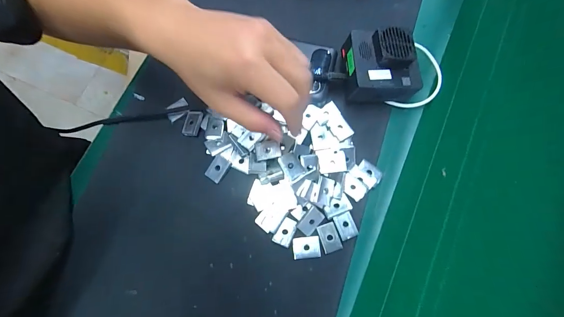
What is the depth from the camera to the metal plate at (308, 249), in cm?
29.6
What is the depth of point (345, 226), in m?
0.298
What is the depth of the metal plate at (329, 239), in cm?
29.7
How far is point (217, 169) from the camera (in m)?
0.315
